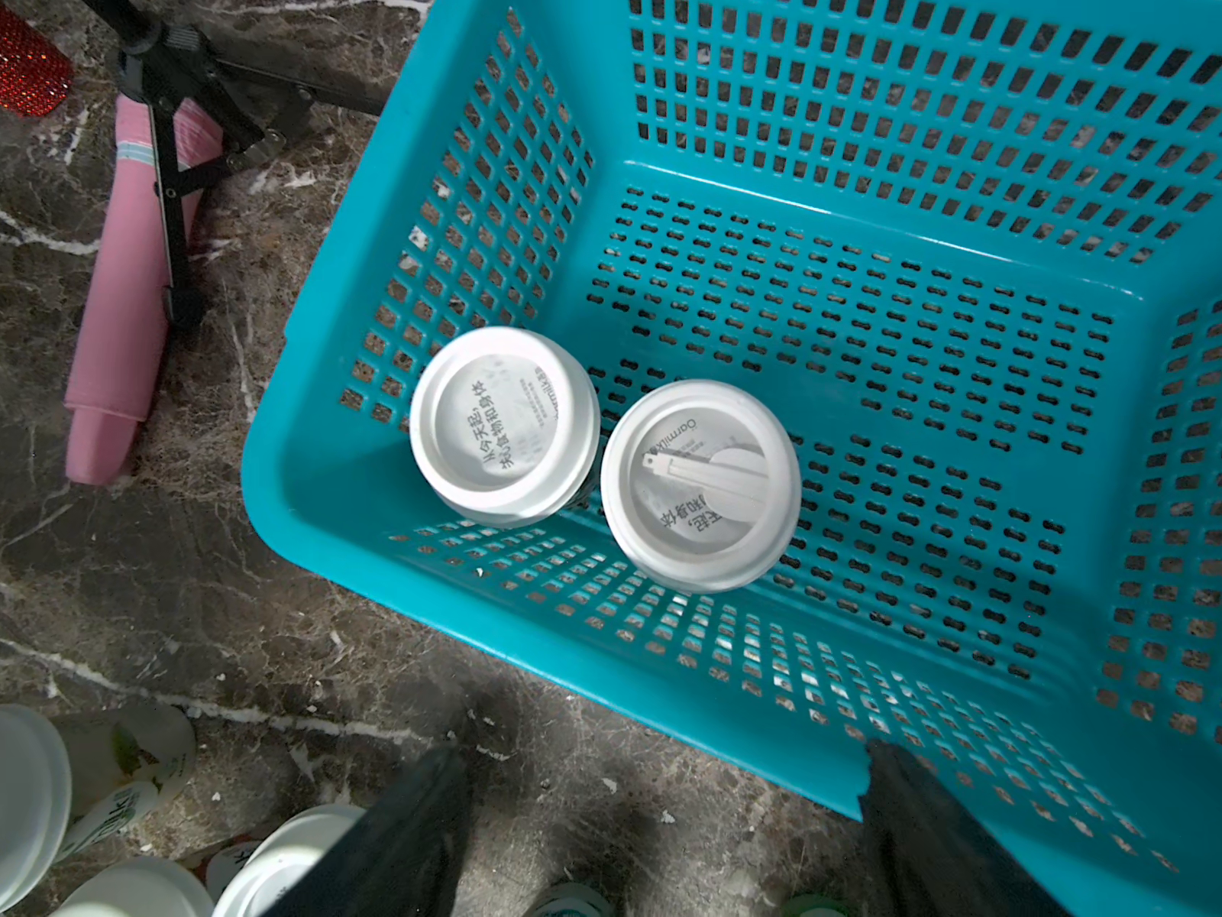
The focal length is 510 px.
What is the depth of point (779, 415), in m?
0.256
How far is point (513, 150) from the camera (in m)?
0.226
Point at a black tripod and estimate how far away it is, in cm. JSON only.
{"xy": [169, 65], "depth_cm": 24.9}
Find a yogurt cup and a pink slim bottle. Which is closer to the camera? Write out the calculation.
Yogurt cup: at (699, 469), depth: about 18.5 cm
Pink slim bottle: at (124, 326), depth: about 28.1 cm
Compare the depths: 18.5 < 28.1
Answer: yogurt cup
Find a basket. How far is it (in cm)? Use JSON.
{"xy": [1014, 234], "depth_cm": 24.4}
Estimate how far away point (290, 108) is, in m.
0.282
